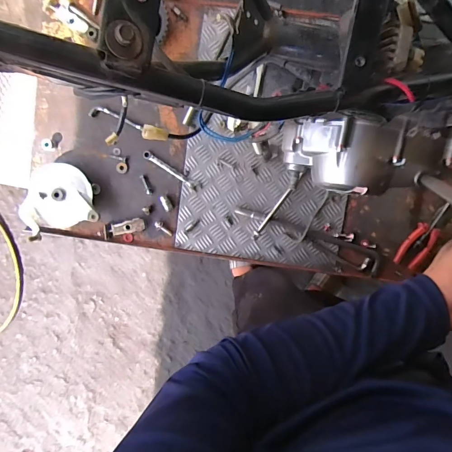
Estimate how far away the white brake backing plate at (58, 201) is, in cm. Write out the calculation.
Edges: (18, 210), (93, 188)
Real size ≈ 18.7 cm
Apparent size = sqrt((93 - 18)^2 + (210 - 188)^2) = 78 px
Focal length ≈ 360 px
Distance from the camera = focal length * real size / apparent size = 360 * 18.7 / 78 = 86.3 cm
